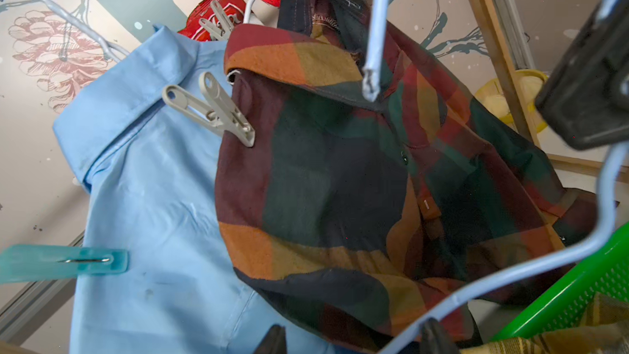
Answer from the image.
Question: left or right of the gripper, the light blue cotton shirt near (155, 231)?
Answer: Confirmed: left.

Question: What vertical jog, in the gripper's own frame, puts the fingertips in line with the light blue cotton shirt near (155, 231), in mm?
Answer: The gripper should go 30 mm down.

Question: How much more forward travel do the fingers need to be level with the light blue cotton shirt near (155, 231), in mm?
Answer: Something like 90 mm.

